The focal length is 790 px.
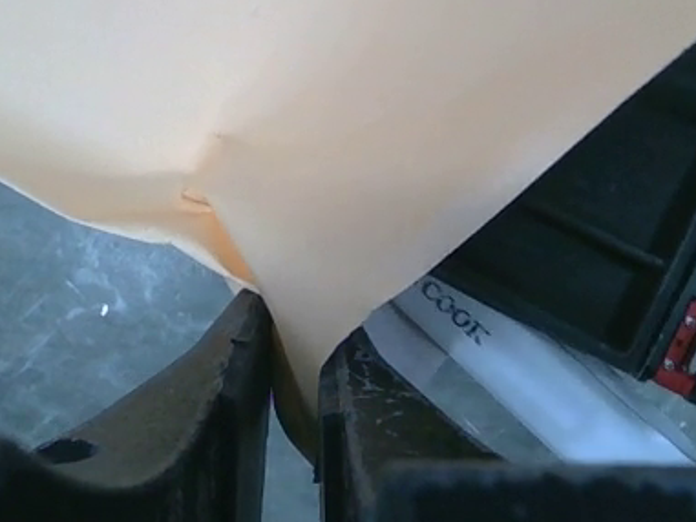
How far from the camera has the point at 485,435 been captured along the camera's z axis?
0.31 m

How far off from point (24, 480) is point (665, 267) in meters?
0.16

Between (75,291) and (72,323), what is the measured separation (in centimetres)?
1.4

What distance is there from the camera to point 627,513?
1.29 inches

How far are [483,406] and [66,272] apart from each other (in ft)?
0.54

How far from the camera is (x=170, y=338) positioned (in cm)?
30.4

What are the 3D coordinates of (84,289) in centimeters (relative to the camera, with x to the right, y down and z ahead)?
(-10.1, 1.1, 30.1)

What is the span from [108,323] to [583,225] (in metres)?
0.20

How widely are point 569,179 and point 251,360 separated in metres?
0.10

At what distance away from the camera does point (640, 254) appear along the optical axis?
171mm

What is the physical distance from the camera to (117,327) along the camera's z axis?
0.999 feet

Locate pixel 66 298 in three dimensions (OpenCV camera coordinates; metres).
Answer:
(-0.108, 0.014, 0.302)

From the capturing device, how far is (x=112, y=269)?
0.976ft

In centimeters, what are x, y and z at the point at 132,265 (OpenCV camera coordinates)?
(-8.1, 0.1, 29.7)

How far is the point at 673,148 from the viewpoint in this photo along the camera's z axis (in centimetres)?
17.2

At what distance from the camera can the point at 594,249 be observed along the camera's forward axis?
177 mm

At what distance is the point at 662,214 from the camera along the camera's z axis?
0.17 meters
